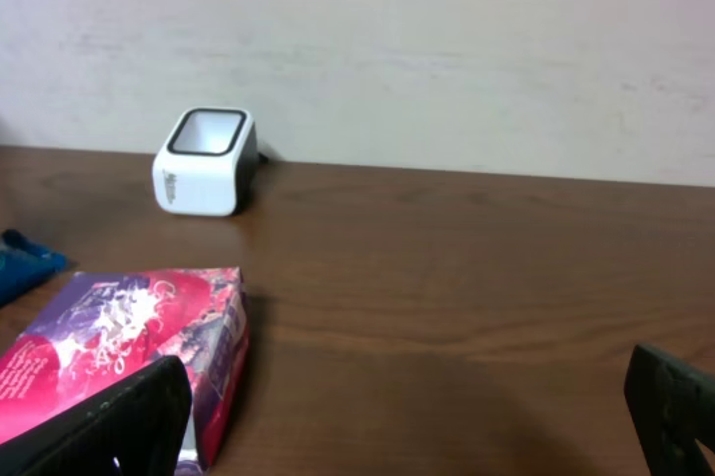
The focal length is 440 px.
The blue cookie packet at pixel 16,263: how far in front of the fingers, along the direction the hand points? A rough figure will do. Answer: The blue cookie packet at pixel 16,263 is 23 cm ahead.
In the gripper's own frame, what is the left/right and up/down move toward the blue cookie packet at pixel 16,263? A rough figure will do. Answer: The alignment correction needed for the blue cookie packet at pixel 16,263 in the gripper frame is 31 cm to the left and 10 cm down.
